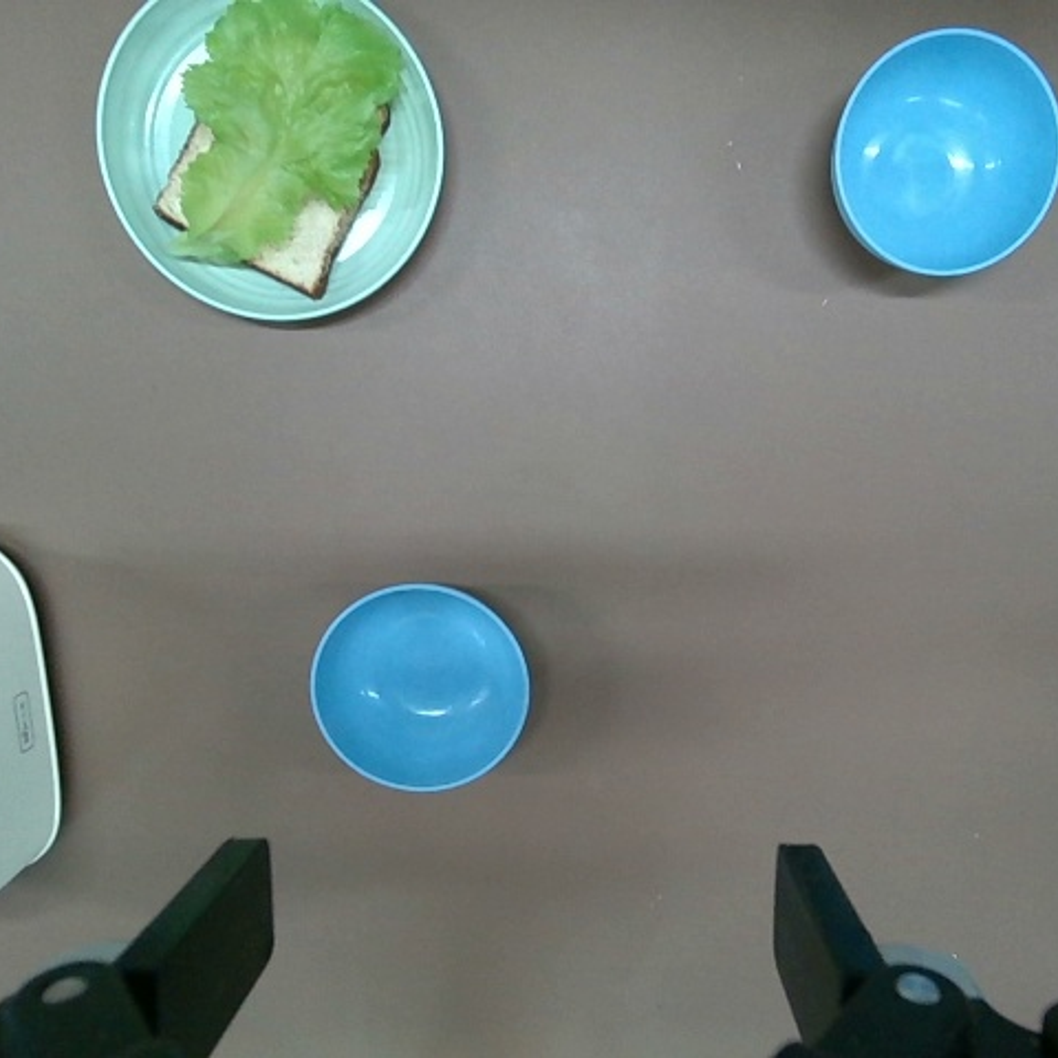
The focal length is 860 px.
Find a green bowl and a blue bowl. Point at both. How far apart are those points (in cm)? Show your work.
Green bowl: pixel (142, 111), depth ≈ 50.0 cm
Blue bowl: pixel (951, 142), depth ≈ 52.0 cm
Offset in the image plane ≈ 48.6 cm
Depth offset = 52.0 - 50.0 = 2.0 cm
Total distance = sqrt(offset in the image plane^2 + depth offset^2) = sqrt(48.6^2 + 2.0^2) = 48.6 cm
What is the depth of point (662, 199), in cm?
52.7
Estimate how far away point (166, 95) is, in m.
0.502
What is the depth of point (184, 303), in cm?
52.8
